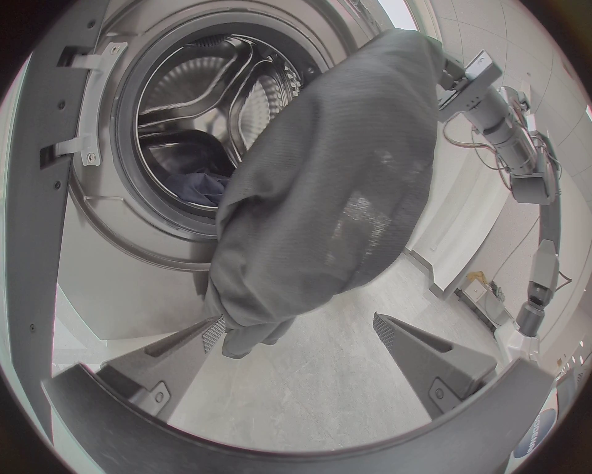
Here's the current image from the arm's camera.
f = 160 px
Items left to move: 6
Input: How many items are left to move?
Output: 6 items
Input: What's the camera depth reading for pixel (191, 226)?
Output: Roughly 20.5 cm.
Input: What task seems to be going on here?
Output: Handling laundry at a washing machine
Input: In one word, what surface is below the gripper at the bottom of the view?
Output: Floor
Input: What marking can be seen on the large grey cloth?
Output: It has a faded, whitish patch of print on it.
